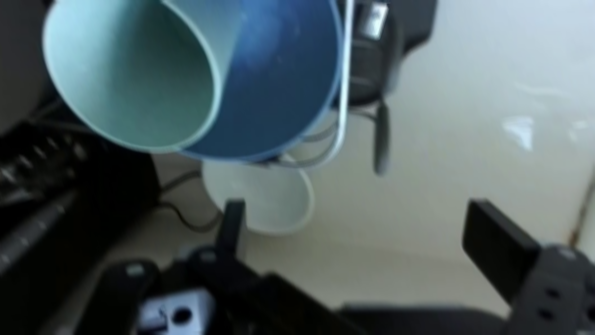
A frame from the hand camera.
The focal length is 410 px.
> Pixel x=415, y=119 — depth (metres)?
0.391 m
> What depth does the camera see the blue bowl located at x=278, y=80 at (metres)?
0.313 m
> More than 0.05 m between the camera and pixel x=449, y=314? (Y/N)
Y
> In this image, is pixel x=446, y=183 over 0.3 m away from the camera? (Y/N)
Y
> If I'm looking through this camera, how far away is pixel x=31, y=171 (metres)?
0.414 m
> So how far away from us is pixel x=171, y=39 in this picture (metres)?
0.306 m
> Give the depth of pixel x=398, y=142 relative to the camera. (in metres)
0.412 m
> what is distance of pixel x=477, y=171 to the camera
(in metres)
0.408 m
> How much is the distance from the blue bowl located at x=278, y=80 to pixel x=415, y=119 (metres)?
0.151 m
